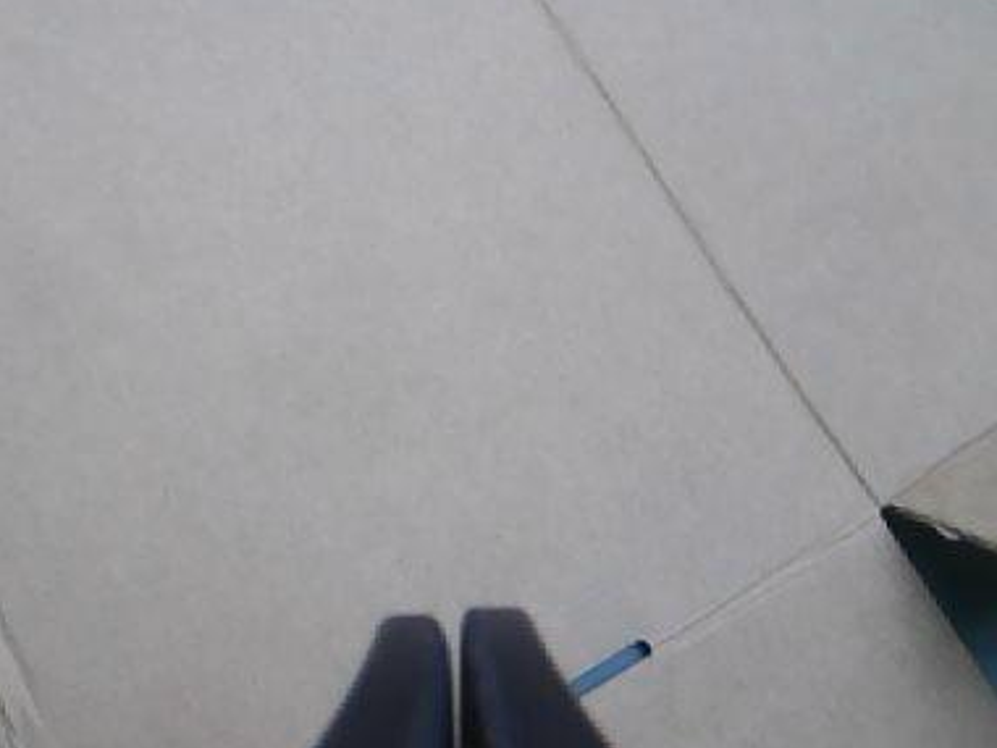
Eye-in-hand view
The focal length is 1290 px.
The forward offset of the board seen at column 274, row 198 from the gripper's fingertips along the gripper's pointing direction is 19 cm.
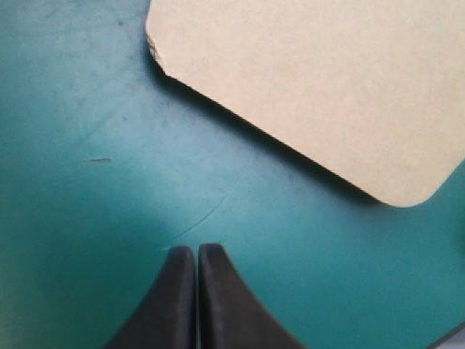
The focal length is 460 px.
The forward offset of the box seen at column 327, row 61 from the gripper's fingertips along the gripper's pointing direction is 8 cm.
